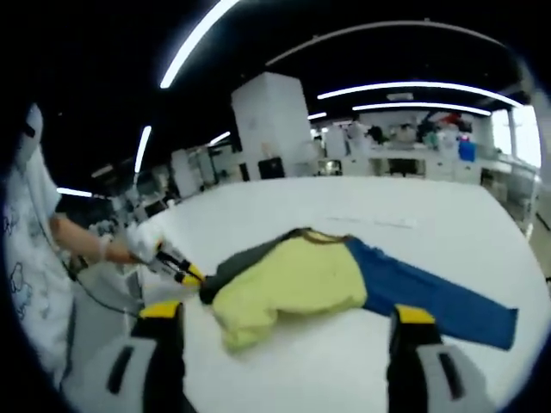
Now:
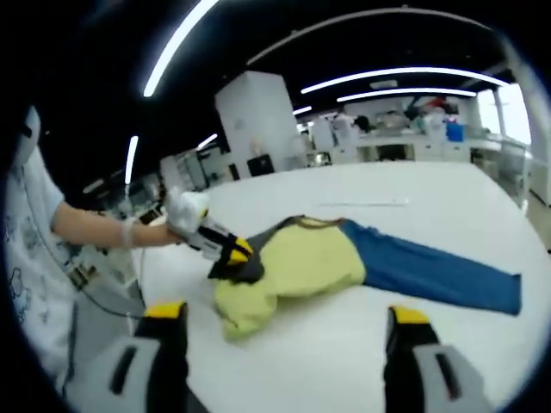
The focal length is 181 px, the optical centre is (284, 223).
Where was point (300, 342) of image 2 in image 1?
[296, 358]
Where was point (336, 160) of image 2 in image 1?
[346, 170]
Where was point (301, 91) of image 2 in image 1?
[318, 97]
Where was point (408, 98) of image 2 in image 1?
[423, 112]
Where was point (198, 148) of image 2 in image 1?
[210, 144]
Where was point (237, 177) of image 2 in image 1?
[246, 178]
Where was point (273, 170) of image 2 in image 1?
[283, 175]
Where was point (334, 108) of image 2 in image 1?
[349, 117]
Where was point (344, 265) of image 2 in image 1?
[347, 285]
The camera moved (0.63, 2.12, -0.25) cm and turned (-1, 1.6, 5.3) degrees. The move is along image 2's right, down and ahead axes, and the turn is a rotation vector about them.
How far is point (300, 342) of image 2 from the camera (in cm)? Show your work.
In image 1: (296, 358)
Lens distortion: too large to triangulate
Depth by eye ≈ 19.5 cm
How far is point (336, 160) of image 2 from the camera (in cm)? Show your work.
In image 1: (346, 170)
Lens distortion: too large to triangulate
Depth by eye ≈ 231.7 cm
